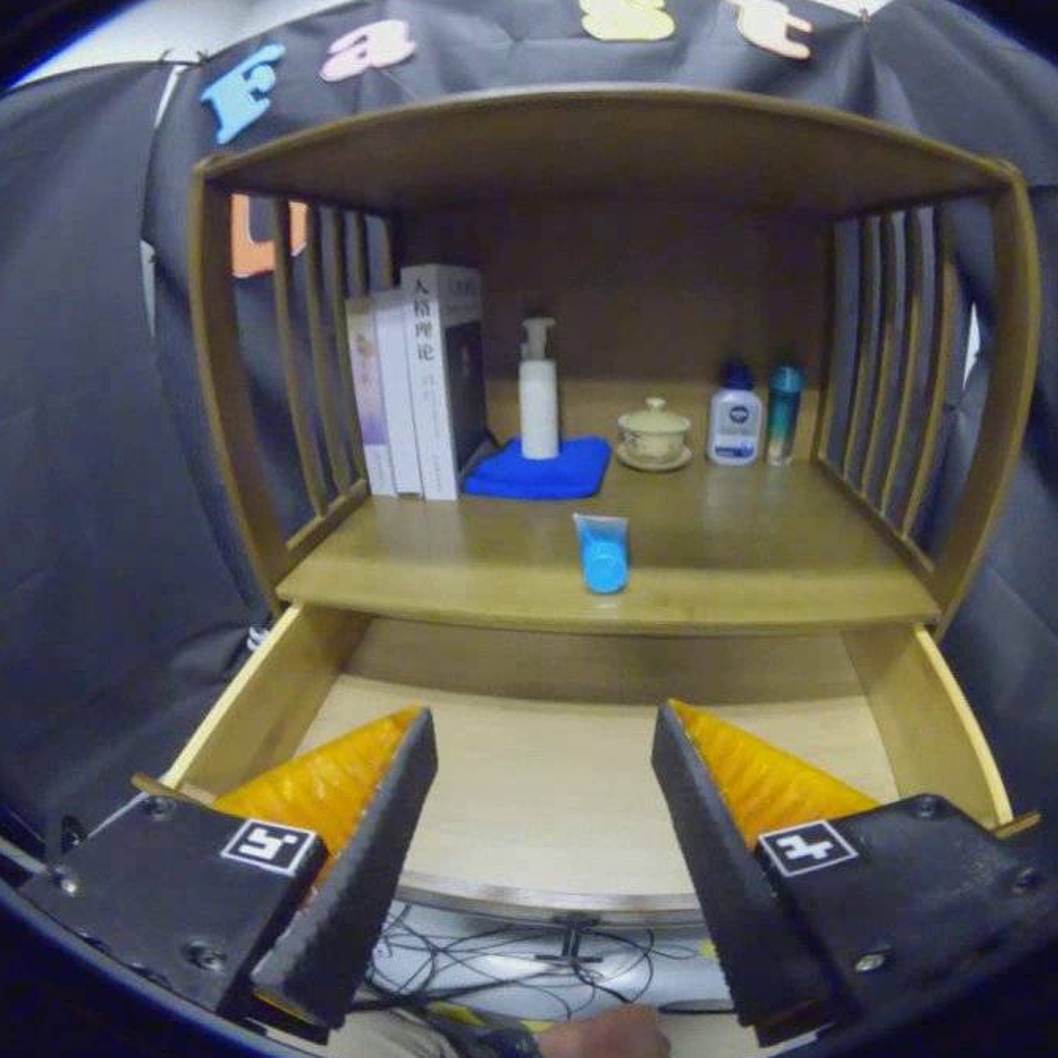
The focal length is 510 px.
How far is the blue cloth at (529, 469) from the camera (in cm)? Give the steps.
True size ≈ 13.8 cm
Opposite edges: (473, 471), (606, 468)
Size in the image = √((606 − 473)² + (471 − 468)²) = 133 px
Depth = focal length × true size ÷ size in the image = 510 × 13.8 ÷ 133 = 52.9 cm
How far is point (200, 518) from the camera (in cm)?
101.2
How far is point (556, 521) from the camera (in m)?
0.453
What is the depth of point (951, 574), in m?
0.286
